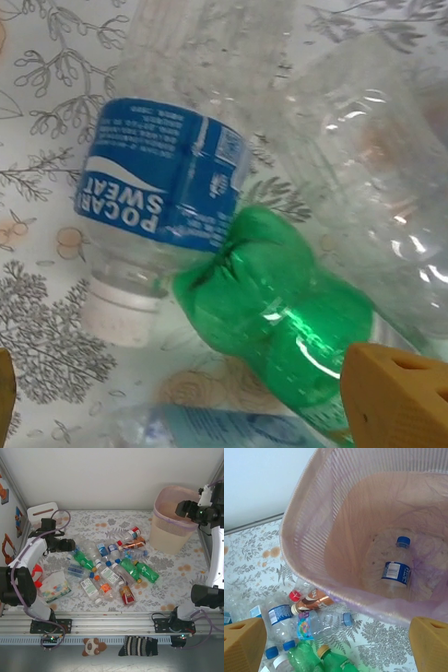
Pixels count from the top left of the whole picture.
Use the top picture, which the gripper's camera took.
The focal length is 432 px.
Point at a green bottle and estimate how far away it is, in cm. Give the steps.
Location: (284, 317)
Endpoints: (255, 374), (343, 282)
Size in pixels = √((343 − 255)² + (374 − 282)²) = 127 px
Physical size ≈ 5.4 cm
Distance = focal length × physical size ÷ size in pixels = 432 × 5.4 ÷ 127 = 18.4 cm
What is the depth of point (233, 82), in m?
0.160
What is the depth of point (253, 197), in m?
0.222
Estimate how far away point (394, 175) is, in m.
0.173
